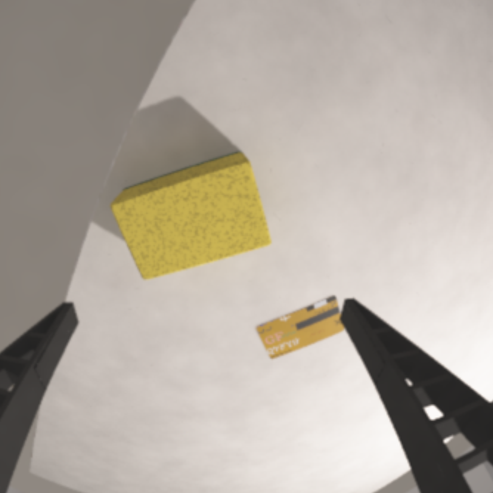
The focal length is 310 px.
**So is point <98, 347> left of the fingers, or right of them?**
left

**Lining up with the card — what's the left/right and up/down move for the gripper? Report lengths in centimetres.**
right: 9.6 cm, then down: 13.3 cm

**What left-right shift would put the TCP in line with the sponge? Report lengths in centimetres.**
left: 1.0 cm

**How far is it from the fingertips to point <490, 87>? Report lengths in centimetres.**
34.8 cm

